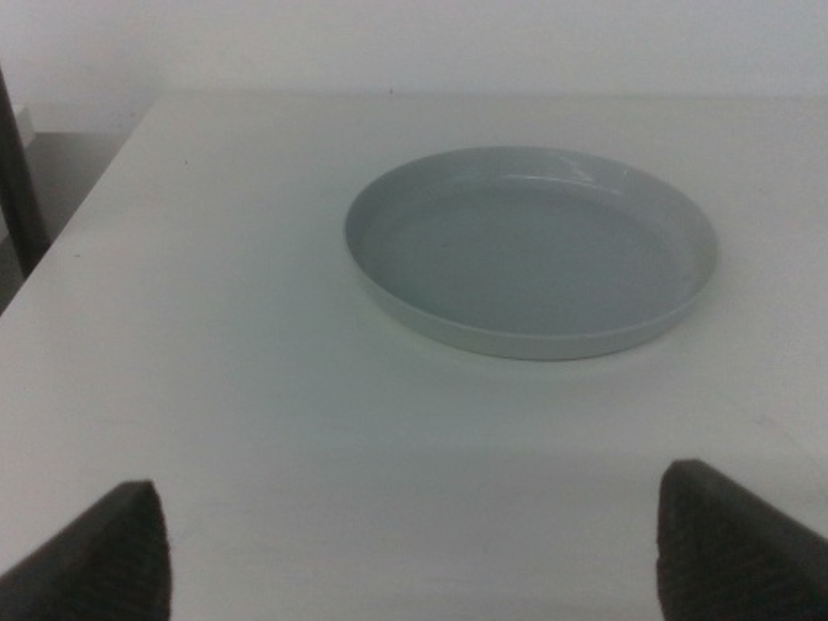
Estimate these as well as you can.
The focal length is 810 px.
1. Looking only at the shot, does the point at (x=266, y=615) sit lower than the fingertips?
Yes.
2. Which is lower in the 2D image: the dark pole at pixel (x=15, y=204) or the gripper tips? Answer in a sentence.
In the 2D image, the gripper tips appear lower than the dark pole at pixel (x=15, y=204).
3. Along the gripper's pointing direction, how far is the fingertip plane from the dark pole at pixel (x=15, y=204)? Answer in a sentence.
Along the gripper's pointing direction, the dark pole at pixel (x=15, y=204) lies ahead of the fingertips by 32.2 cm.
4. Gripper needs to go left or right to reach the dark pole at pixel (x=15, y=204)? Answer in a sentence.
To line up with the dark pole at pixel (x=15, y=204), the gripper must shift left.
